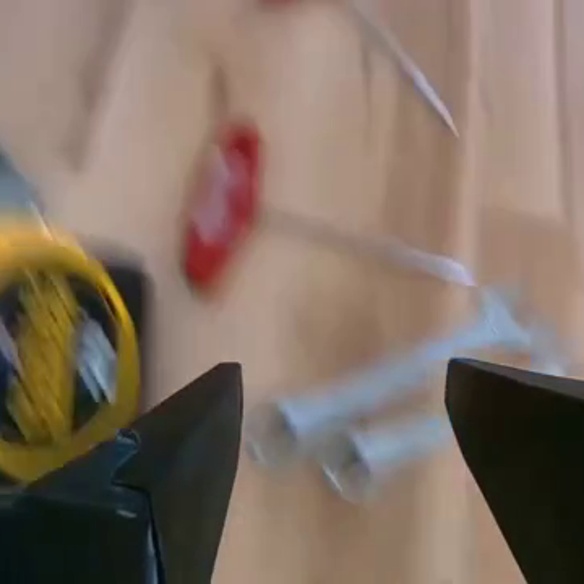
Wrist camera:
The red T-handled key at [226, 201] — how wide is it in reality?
29 mm
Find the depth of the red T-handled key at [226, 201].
221 mm
